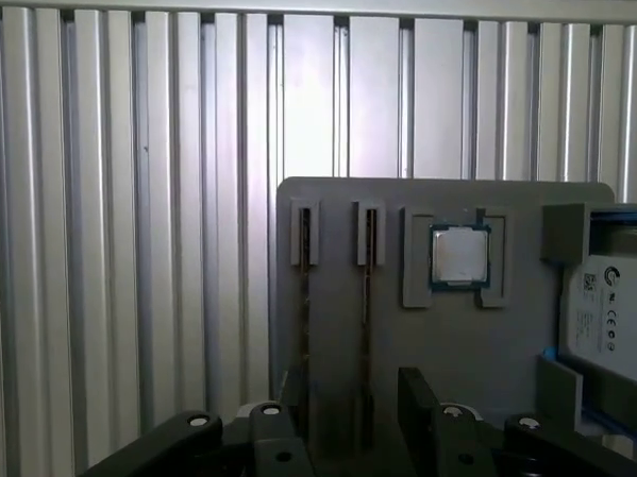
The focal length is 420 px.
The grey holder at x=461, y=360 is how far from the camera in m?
Roughly 0.252 m.

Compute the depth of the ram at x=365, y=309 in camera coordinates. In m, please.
0.246 m.

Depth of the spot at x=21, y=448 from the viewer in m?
The depth is 0.251 m.

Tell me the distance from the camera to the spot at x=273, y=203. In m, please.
Roughly 0.252 m.

